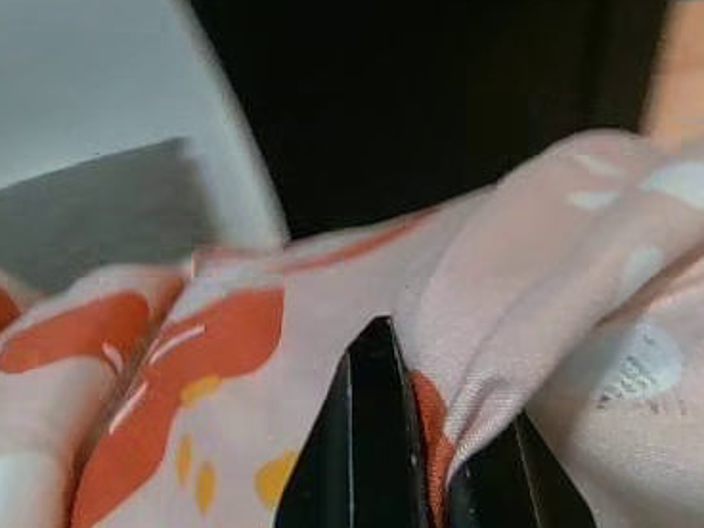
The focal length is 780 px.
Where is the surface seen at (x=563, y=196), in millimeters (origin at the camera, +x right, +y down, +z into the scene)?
(31, -10, 115)

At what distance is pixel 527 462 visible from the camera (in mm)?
78

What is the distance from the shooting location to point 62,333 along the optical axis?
17.7 cm

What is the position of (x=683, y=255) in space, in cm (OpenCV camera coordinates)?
(4.3, -0.1, 10.1)

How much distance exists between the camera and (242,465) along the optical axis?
121 mm

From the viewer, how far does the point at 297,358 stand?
129 mm

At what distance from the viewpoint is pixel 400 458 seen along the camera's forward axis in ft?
0.258

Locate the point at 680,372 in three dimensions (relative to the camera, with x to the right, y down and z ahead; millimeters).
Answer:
(41, 13, 97)

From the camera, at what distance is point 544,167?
0.128 m

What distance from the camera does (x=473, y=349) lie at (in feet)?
0.287

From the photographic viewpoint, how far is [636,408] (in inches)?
3.76

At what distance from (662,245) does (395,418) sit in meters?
0.043

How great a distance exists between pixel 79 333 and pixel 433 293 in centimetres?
10.9

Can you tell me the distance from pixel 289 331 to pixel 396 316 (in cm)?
4.1

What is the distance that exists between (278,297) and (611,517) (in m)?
0.072

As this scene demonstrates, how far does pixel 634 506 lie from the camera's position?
9.4 cm

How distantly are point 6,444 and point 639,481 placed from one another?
10.6 cm
